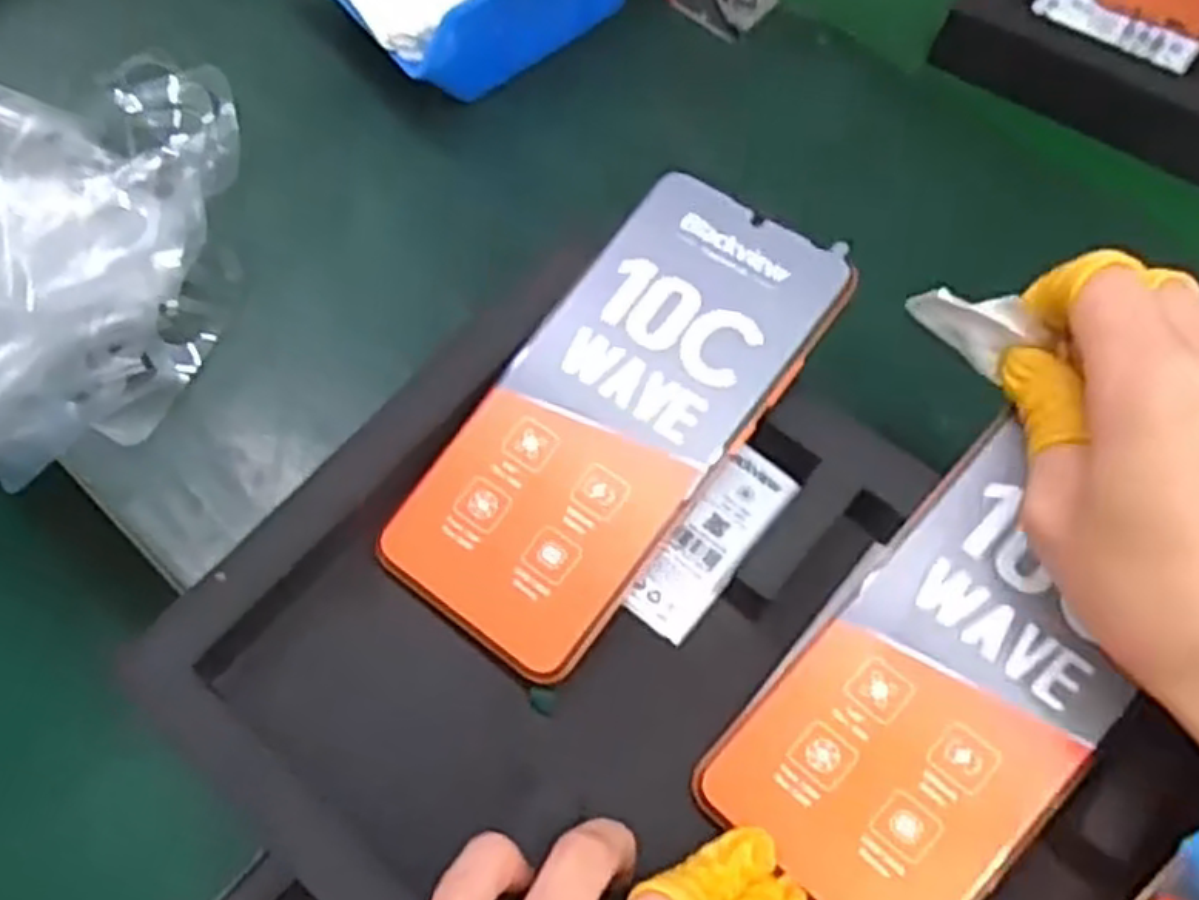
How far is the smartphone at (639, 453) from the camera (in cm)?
33.9
